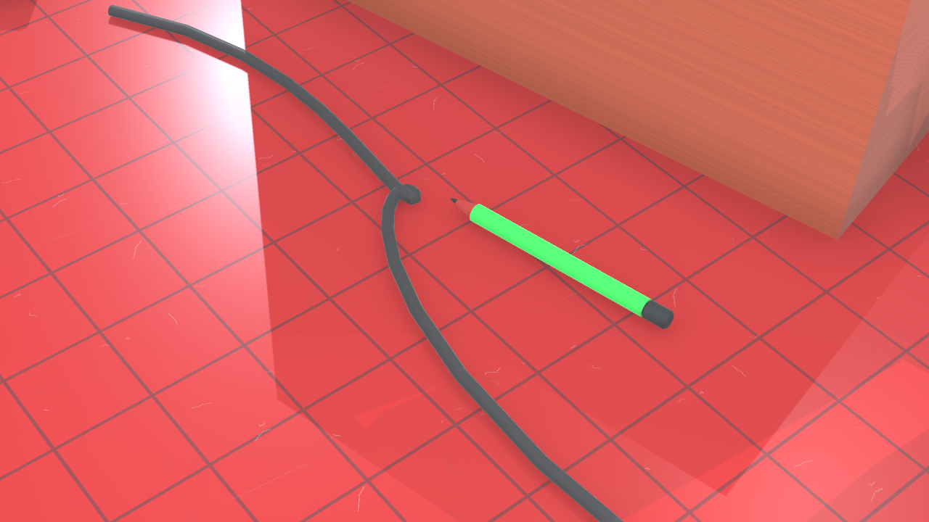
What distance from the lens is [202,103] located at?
712mm

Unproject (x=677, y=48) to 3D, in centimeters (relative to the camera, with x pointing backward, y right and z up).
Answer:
(-64.5, 10.1, 10.1)

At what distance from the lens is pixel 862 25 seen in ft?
1.882

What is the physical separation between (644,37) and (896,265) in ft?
0.529

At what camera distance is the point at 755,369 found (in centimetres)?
59.2

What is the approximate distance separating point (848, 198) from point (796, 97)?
5.5cm

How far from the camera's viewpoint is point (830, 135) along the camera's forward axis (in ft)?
2.025

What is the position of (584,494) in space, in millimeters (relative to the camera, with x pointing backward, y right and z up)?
(-537, 47, -92)

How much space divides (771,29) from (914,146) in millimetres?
141

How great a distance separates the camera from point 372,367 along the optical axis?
1.930ft

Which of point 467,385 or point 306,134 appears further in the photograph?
point 306,134

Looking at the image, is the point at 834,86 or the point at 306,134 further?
the point at 306,134

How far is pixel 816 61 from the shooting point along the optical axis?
0.599m

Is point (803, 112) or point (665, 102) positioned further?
point (665, 102)

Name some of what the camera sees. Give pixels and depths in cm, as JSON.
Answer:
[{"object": "pen", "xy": [567, 264], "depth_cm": 62.4}]

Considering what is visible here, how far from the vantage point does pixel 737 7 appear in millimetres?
609

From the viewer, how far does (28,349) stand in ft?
1.940

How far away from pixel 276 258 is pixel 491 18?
0.593ft
